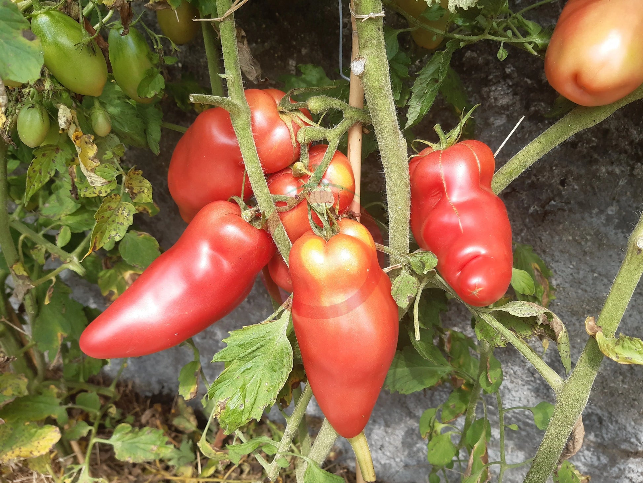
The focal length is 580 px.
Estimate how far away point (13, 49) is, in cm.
31.2
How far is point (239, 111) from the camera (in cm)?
35.2
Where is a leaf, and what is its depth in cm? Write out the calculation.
Pixel: (251, 372)
Edges: (223, 429), (286, 310)
Span in the image = √((286 - 223)² + (429 - 310)²) = 135 px
True span ≈ 8.2 cm
Distance from the camera = focal length × true span / span in the image = 580 × 8.2 / 135 = 35.2 cm
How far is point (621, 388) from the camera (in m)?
0.528
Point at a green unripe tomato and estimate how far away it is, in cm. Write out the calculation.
Pixel: (70, 53)
Edges: (40, 13), (100, 94)
Span in the image = √((100 - 40)² + (94 - 13)²) = 101 px
True span ≈ 6.5 cm
Distance from the camera = focal length × true span / span in the image = 580 × 6.5 / 101 = 37.3 cm
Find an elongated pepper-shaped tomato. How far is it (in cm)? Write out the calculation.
Pixel: (343, 323)
Edges: (339, 222), (352, 436)
Span in the image = √((352 - 339)² + (436 - 222)²) = 214 px
True span ≈ 12.8 cm
Distance from the camera = focal length × true span / span in the image = 580 × 12.8 / 214 = 34.7 cm
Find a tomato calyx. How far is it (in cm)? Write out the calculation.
Pixel: (449, 135)
Edges: (431, 147), (479, 105)
Span in the image = √((479 - 431)² + (147 - 105)²) = 64 px
True span ≈ 4.2 cm
Distance from the camera = focal length × true span / span in the image = 580 × 4.2 / 64 = 38.1 cm
